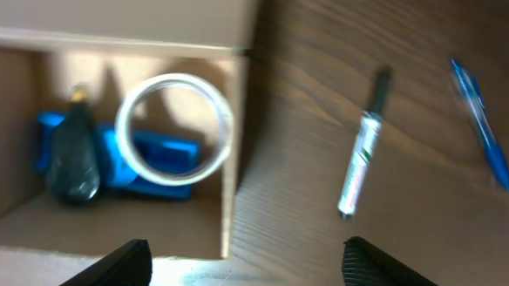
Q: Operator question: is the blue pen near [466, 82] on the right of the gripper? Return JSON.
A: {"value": true}
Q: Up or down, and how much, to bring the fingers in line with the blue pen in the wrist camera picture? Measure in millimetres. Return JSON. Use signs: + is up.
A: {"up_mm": 27}
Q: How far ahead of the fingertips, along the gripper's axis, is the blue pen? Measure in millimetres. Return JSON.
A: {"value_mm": 183}
